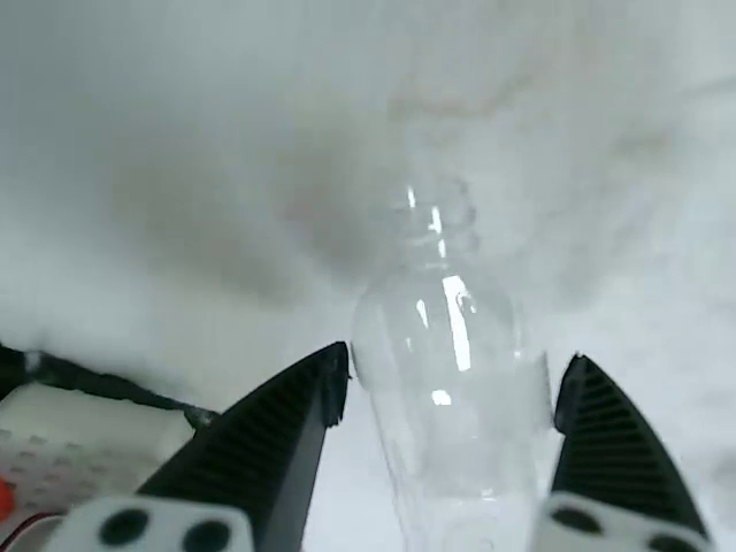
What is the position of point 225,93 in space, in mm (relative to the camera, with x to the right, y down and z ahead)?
(-34, -41, 116)

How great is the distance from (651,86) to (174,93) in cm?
10.3

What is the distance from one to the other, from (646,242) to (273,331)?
0.099 m

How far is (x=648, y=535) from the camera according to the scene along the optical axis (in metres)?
0.072

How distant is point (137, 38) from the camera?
11.2 cm

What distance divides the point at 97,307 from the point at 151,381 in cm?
2.7

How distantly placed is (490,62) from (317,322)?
7.8 cm

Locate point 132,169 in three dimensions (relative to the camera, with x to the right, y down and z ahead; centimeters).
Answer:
(-5.9, -2.6, 12.6)

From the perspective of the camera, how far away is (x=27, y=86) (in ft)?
0.388

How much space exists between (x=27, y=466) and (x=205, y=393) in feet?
0.173

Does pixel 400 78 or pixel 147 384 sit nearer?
pixel 400 78

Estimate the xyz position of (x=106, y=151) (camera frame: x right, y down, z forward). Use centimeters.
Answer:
(-6.5, -3.0, 12.4)

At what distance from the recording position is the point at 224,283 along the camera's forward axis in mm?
139

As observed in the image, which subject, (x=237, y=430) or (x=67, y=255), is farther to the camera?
(x=67, y=255)

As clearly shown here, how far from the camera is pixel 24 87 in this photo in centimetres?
11.9

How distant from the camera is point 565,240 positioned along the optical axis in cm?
12.5

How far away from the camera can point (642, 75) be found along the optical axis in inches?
4.22

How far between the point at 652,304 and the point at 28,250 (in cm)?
16.3

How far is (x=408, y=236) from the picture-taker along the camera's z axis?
0.128 meters

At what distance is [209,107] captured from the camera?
117 mm

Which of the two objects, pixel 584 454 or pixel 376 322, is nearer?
pixel 584 454
